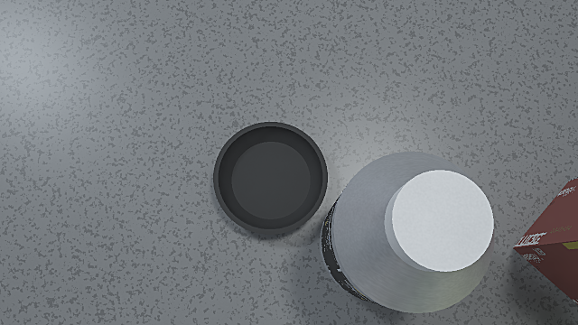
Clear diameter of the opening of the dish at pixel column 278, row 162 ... 5.3 cm
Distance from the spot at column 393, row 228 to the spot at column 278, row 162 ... 13.0 cm
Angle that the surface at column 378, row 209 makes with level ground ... 56°
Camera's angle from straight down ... 12°
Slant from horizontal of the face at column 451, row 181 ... 0°
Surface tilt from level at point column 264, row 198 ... 0°
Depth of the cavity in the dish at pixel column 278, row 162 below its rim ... 0.9 cm
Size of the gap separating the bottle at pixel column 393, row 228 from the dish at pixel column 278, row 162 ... 0.5 cm
